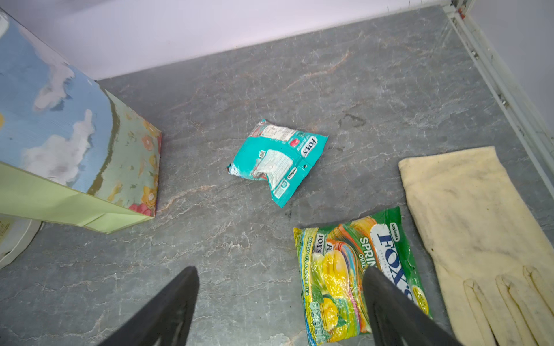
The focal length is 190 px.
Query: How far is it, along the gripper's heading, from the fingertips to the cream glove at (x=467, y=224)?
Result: 5.1 in
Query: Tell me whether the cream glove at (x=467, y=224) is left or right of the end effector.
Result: right
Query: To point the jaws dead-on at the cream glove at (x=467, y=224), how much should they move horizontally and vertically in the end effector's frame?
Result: 9.8 in to the right, then 3.6 in down
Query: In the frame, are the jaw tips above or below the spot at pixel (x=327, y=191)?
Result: below
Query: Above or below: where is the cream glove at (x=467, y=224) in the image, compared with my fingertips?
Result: above
